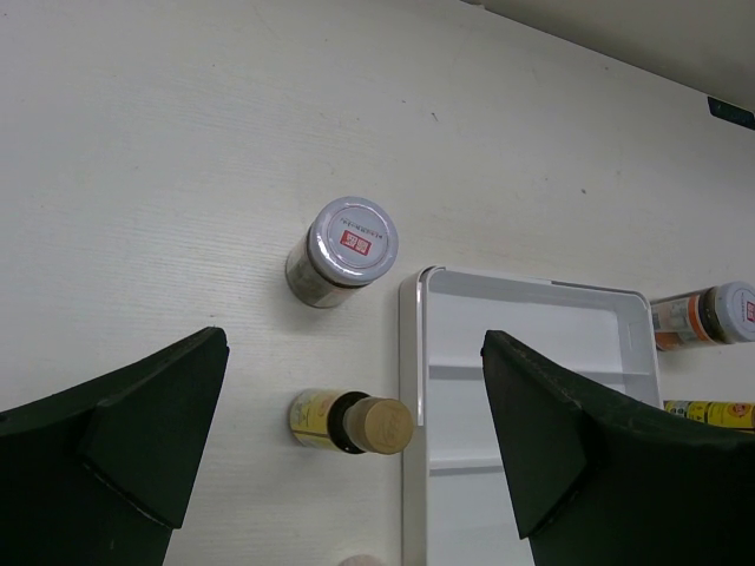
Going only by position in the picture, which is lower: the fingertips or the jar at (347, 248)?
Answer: the fingertips
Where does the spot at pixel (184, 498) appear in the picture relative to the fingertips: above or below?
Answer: below
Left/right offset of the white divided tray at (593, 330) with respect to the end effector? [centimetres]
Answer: right by 24.6 cm
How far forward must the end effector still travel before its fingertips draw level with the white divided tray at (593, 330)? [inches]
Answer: 7.8 in
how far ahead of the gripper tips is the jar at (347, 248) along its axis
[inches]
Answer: 5.4 in
